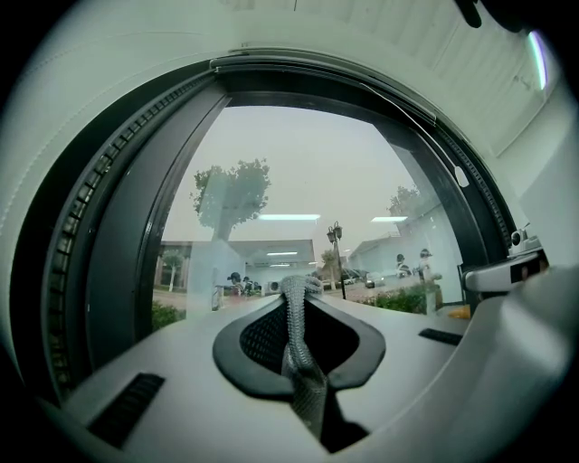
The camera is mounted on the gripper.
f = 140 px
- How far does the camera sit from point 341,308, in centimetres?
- approximately 7.5 centimetres
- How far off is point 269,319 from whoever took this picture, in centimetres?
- approximately 7.3 centimetres
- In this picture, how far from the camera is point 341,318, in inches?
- approximately 2.5 inches
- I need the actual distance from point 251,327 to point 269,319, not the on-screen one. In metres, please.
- approximately 0.014 metres
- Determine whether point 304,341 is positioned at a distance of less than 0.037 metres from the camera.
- no
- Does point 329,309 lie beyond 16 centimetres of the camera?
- no
